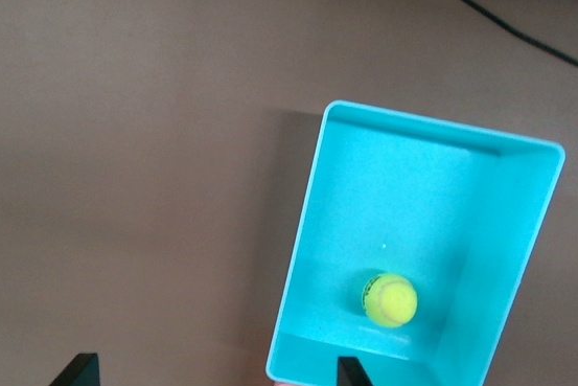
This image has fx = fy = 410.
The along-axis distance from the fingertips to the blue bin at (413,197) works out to 35.4 centimeters.
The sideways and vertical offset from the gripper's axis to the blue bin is 22.4 centimeters to the right and 4.5 centimeters up.
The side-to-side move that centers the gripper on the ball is 18.4 centimeters to the right.
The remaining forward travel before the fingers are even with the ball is 30.8 centimeters.
